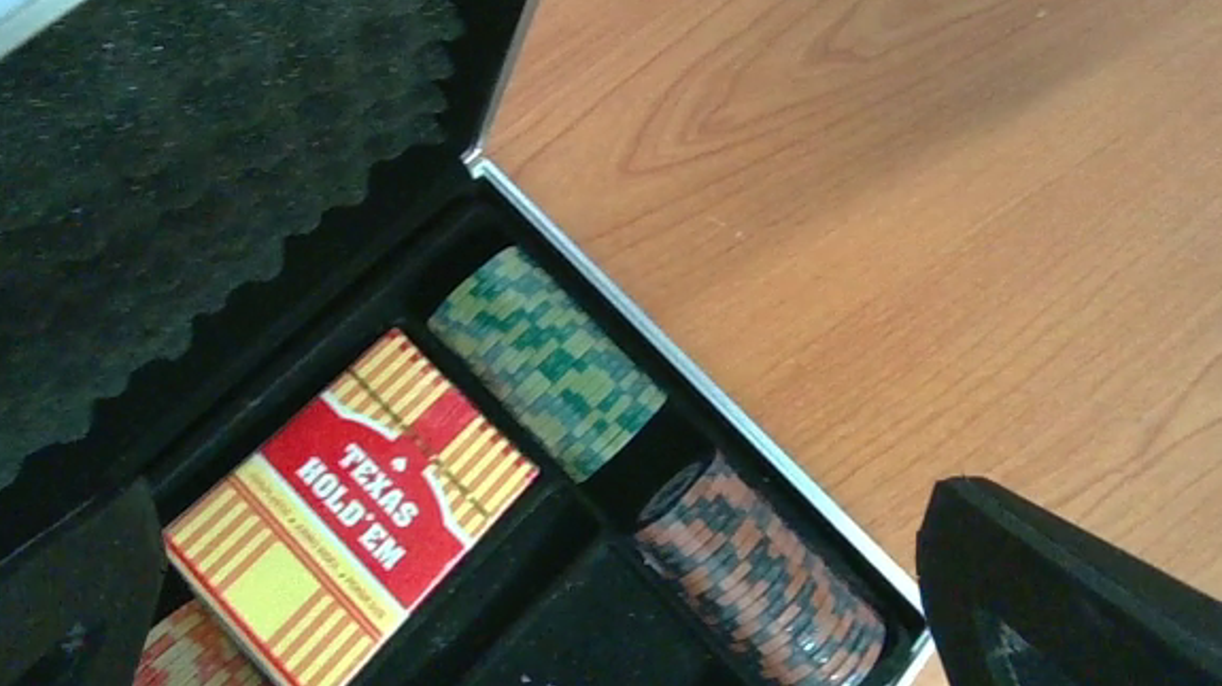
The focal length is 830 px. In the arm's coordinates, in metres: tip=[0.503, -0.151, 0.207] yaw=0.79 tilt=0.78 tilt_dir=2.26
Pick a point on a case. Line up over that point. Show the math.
Case: at (553, 631)
Where the gripper would land: (488, 527)
Offset right in the image ~ 0.022 m
Offset up in the image ~ -0.031 m
Image right, in the arm's axes = (cos(yaw), sin(yaw)) = (cos(0.79), sin(0.79)) = (0.704, 0.710)
Image up, in the arm's axes = (-sin(yaw), cos(yaw)) = (-0.710, 0.704)
Move = offset right * image right + offset up * image up = 0.022 * (0.704, 0.710) + (-0.031) * (-0.710, 0.704) = (0.037, -0.006) m
Goal = tip + move = (0.503, -0.151) + (0.037, -0.006) = (0.540, -0.157) m
Length of the move = sqrt(0.037**2 + (-0.006)**2) = 0.037 m
Lined up already (within 0.02 m)? 0.037 >= 0.02, so no
